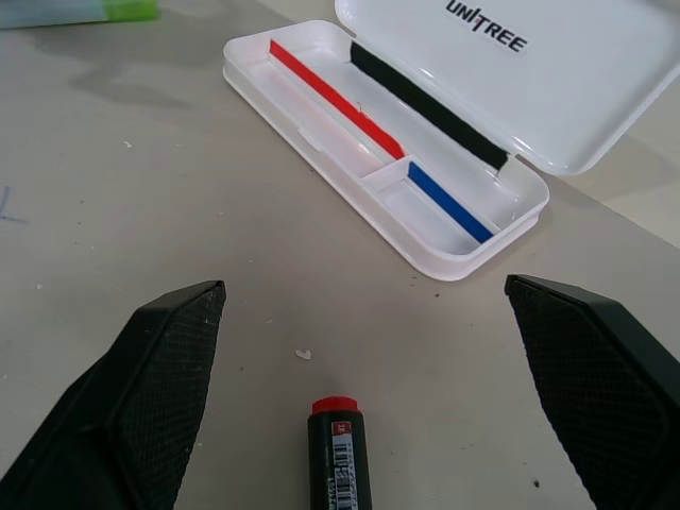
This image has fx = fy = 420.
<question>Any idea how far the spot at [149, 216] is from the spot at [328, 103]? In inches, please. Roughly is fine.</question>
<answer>roughly 5 in</answer>
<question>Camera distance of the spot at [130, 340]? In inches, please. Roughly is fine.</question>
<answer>roughly 3 in</answer>
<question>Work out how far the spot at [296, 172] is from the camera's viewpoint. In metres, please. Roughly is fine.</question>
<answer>roughly 0.22 m</answer>
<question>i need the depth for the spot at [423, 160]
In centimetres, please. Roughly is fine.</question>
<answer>roughly 23 cm</answer>
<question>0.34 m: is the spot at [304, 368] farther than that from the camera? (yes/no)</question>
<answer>no</answer>
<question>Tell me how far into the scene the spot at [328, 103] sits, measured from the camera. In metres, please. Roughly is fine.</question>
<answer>roughly 0.24 m</answer>
